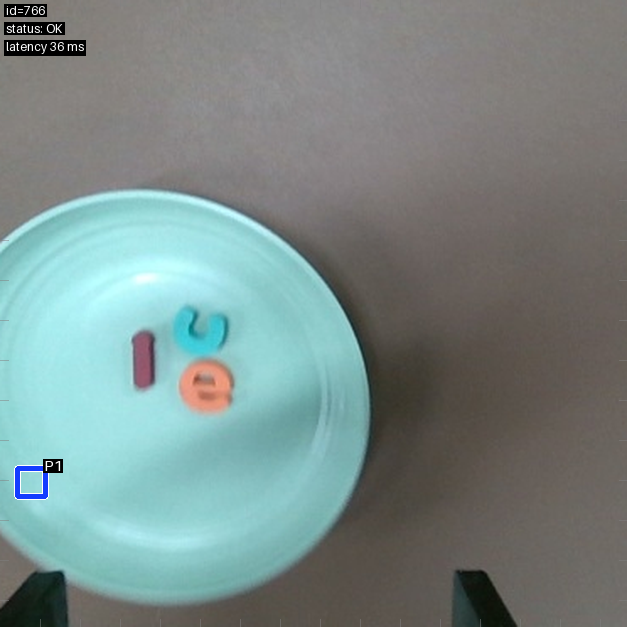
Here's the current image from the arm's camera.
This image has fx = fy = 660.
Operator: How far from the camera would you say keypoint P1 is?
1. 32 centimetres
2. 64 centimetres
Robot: 1
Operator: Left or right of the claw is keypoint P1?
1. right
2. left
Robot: 2
